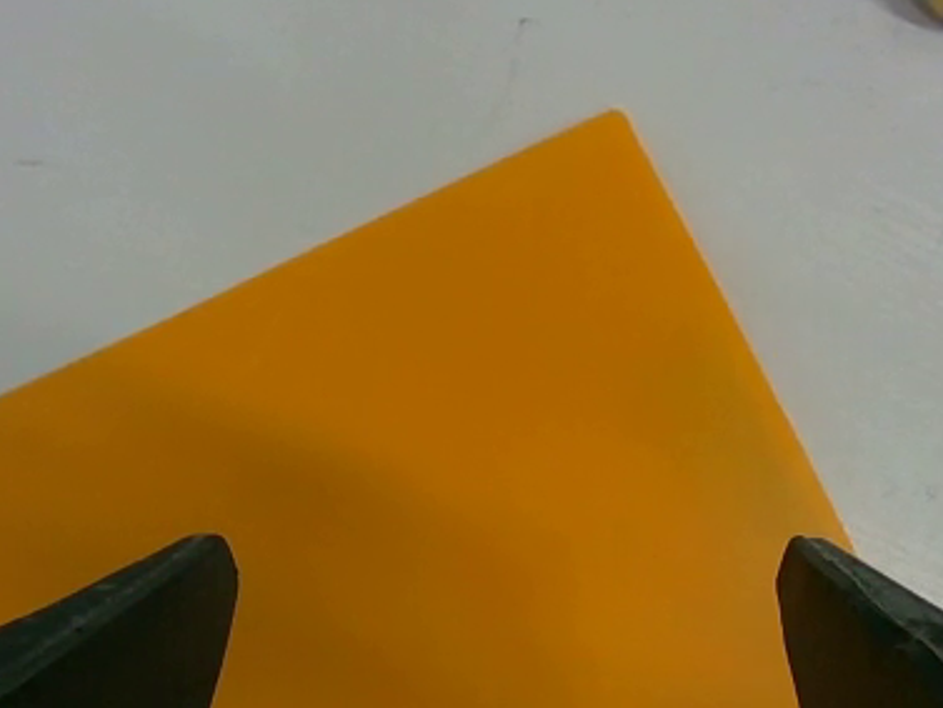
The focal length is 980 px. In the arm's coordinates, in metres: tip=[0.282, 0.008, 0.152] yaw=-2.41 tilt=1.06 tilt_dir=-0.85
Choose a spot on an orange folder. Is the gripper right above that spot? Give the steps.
Orange folder: pixel (486, 444)
Going straight down, the gripper lands at: (521, 592)
Offset right in the image ≈ -0.010 m
Offset up in the image ≈ 0.045 m
Image right, in the arm's axes = (cos(yaw), sin(yaw)) = (cos(-2.41), sin(-2.41)) = (-0.744, -0.668)
Image up, in the arm's axes = (-sin(yaw), cos(yaw)) = (0.668, -0.744)
Move = offset right × image right + offset up × image up = -0.010 × (-0.744, -0.668) + 0.045 × (0.668, -0.744) = (0.037, -0.027) m
Target = tip + move = (0.282, 0.008) + (0.037, -0.027) = (0.319, -0.019) m
Distance to move = √(0.037² + (-0.027)²) = 0.046 m
Lined up (within 0.02 m)? 0.046 ≥ 0.02, so no
